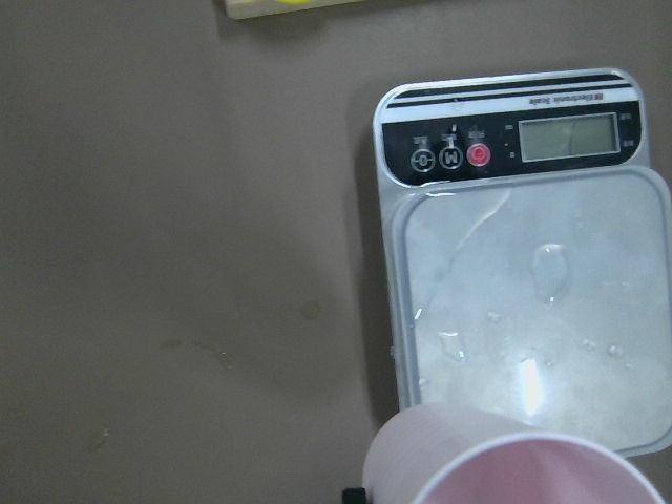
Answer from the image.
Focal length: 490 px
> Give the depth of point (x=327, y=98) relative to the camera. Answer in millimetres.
It's about 256 mm away.
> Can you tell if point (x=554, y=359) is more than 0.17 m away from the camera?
yes
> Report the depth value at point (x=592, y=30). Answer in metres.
0.272 m from the camera.
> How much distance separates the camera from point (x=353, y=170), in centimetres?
Somewhere near 25.8 cm.
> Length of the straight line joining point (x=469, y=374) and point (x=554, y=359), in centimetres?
Roughly 4.3 cm in a straight line.
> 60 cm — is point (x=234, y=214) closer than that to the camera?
yes
